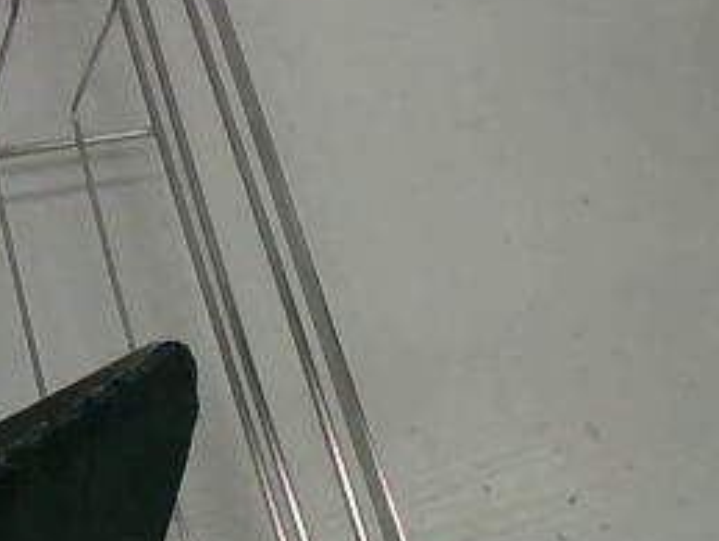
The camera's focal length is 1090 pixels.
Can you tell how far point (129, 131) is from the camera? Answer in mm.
444 millimeters
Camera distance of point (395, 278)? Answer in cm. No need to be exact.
44 centimeters
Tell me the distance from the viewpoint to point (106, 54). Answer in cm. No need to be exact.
46 centimeters
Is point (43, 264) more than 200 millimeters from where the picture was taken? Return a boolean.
True
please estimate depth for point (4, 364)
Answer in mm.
396 millimeters
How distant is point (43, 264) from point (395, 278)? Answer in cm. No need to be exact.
13 centimeters
